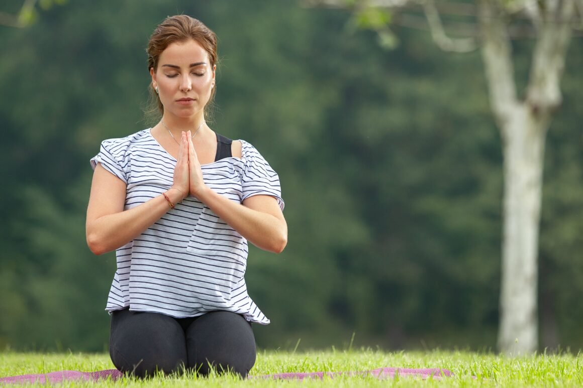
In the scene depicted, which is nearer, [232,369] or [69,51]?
[232,369]

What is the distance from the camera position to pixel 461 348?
37500 millimetres

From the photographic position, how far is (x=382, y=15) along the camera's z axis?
1680 centimetres

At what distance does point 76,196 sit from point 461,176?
1009 cm

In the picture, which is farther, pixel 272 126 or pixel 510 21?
pixel 272 126

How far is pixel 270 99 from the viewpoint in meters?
39.4

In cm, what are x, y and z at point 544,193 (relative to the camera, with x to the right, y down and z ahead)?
(569, -1, 3700)

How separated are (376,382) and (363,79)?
119ft

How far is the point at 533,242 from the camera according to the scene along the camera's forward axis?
21219 mm

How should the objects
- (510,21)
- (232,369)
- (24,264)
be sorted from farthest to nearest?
(24,264), (510,21), (232,369)

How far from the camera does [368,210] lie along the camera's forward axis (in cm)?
4272

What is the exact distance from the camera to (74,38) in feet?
130

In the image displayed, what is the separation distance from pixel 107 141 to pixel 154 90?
0.36 m

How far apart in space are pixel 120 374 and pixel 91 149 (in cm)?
3152

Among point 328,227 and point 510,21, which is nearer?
point 510,21

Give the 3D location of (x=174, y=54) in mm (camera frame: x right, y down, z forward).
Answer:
(-471, -558, 6590)

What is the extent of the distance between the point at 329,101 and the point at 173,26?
35.5 meters

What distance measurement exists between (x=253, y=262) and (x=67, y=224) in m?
4.15

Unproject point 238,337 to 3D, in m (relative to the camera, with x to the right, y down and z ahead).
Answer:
(-0.21, 0.57, 6.51)

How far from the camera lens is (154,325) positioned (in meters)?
6.34

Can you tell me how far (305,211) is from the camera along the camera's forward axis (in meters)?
39.4

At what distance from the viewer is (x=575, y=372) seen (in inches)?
272

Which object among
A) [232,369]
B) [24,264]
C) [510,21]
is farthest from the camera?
[24,264]
